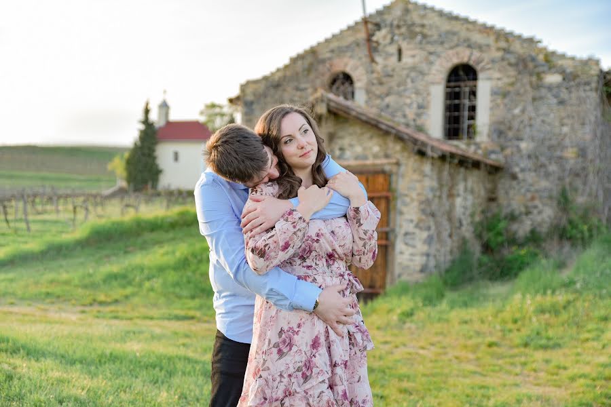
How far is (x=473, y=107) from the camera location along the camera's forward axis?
11461 mm

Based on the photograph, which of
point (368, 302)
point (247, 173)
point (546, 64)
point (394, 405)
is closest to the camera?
point (247, 173)

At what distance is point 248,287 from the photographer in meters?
2.10

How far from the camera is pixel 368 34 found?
38.7ft

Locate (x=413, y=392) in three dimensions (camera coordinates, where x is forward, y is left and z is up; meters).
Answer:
(4.92, -0.98, -1.73)

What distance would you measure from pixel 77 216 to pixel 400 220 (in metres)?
10.1

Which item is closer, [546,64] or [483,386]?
[483,386]

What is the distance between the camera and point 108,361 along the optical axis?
4.67 metres

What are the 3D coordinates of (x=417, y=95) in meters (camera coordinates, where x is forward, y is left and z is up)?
(11.48, -2.38, 2.31)

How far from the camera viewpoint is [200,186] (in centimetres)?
222

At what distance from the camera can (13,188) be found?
1231 centimetres

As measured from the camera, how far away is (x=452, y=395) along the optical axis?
15.9ft

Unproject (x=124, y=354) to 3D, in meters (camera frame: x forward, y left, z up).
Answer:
(4.86, 1.63, -1.36)

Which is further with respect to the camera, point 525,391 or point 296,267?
point 525,391

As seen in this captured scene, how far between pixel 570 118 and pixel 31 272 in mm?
10411

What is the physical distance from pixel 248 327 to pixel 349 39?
34.7 feet

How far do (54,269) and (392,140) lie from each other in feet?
20.7

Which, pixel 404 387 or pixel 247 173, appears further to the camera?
pixel 404 387

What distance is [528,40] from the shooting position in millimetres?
10844

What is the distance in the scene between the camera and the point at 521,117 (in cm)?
1092

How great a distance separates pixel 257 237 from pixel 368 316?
6362mm

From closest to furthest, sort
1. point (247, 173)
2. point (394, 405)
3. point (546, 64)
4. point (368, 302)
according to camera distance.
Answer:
point (247, 173) → point (394, 405) → point (368, 302) → point (546, 64)

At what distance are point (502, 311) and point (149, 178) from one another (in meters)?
28.1
